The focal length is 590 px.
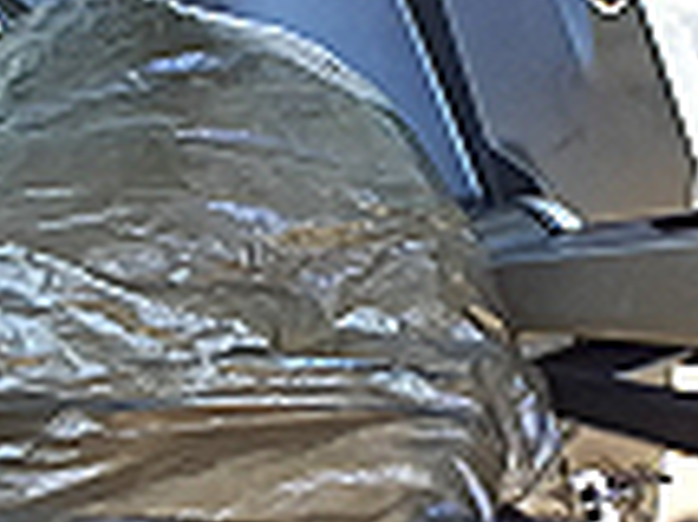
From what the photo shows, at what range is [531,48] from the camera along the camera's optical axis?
53.0 centimetres

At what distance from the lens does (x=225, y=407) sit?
12.6 cm

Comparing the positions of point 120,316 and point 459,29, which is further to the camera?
point 459,29

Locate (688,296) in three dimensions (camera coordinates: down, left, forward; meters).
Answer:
(0.014, -0.137, 0.238)

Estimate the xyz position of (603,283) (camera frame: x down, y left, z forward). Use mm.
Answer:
(10, -115, 267)

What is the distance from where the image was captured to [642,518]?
506 millimetres

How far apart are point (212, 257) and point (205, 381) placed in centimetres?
3.1

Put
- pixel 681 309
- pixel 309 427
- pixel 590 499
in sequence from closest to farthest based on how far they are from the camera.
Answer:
pixel 309 427, pixel 681 309, pixel 590 499

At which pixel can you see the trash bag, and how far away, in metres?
(179,277), 0.139 metres

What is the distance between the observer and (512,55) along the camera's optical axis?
52.3cm

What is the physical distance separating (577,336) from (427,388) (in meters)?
0.169

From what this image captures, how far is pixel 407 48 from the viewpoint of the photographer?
53.3cm

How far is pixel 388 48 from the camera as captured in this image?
52.7 cm

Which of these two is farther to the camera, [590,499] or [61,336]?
[590,499]

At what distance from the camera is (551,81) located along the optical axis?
53.2cm

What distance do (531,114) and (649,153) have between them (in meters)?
0.134

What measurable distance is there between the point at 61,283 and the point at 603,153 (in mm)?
517

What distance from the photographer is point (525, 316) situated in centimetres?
30.1
